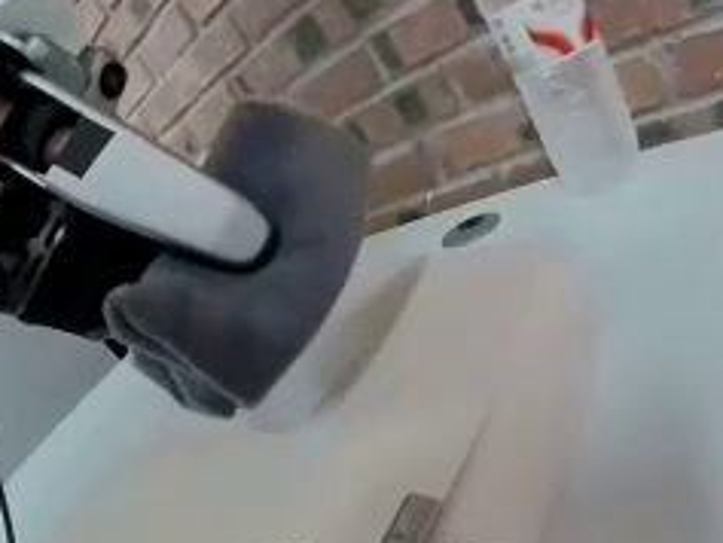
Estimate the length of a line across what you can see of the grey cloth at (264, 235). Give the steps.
True size ~ 11.6 cm
Endpoints: (164, 386), (335, 130)
Apparent size = sqrt((335 - 164)**2 + (386 - 130)**2) = 308 px
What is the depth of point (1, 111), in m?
0.130
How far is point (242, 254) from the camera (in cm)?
15.3
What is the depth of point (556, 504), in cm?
16.8
